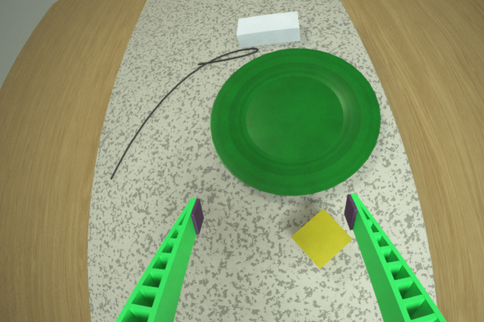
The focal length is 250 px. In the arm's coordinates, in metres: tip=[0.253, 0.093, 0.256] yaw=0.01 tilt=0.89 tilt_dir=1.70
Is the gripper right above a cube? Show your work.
Cube: pixel (322, 238)
Where the gripper would land if it went straight down: (295, 233)
Gap right in the picture ≈ 0.032 m
Gap up in the picture ≈ -0.011 m
Picture right, in the arm's axes = (cos(yaw), sin(yaw)) = (cos(0.01), sin(0.01)) = (1.000, 0.010)
Picture up, in the arm's axes = (-sin(yaw), cos(yaw)) = (-0.010, 1.000)
Move = gap right * picture right + gap up * picture up = 0.032 * (1.000, 0.010) + (-0.011) * (-0.010, 1.000) = (0.032, -0.011) m
Goal = tip + move = (0.253, 0.093) + (0.032, -0.011) = (0.285, 0.082) m
Distance to move = sqrt(0.032^2 + (-0.011)^2) = 0.034 m
Lined up (within 0.02 m)? 0.034 >= 0.02, so no
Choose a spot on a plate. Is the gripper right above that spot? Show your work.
Plate: pixel (294, 122)
Where the gripper would land if it went straight down: (295, 233)
Gap right in the picture ≈ 0.010 m
Gap up in the picture ≈ 0.163 m
Picture right, in the arm's axes = (cos(yaw), sin(yaw)) = (cos(0.01), sin(0.01)) = (1.000, 0.010)
Picture up, in the arm's axes = (-sin(yaw), cos(yaw)) = (-0.010, 1.000)
Move = gap right * picture right + gap up * picture up = 0.010 * (1.000, 0.010) + 0.163 * (-0.010, 1.000) = (0.008, 0.163) m
Goal = tip + move = (0.253, 0.093) + (0.008, 0.163) = (0.261, 0.256) m
Distance to move = sqrt(0.008^2 + 0.163^2) = 0.163 m
Lined up (within 0.02 m)? 0.163 >= 0.02, so no
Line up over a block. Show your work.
Block: pixel (268, 29)
Where the gripper would land if it went straight down: (295, 233)
Gap right in the picture ≈ -0.022 m
Gap up in the picture ≈ 0.353 m
Picture right, in the arm's axes = (cos(yaw), sin(yaw)) = (cos(0.01), sin(0.01)) = (1.000, 0.010)
Picture up, in the arm's axes = (-sin(yaw), cos(yaw)) = (-0.010, 1.000)
Move = gap right * picture right + gap up * picture up = -0.022 * (1.000, 0.010) + 0.353 * (-0.010, 1.000) = (-0.026, 0.353) m
Goal = tip + move = (0.253, 0.093) + (-0.026, 0.353) = (0.227, 0.446) m
Distance to move = sqrt((-0.026)^2 + 0.353^2) = 0.354 m
Lined up before moving (within 0.02 m)? 0.354 >= 0.02, so no
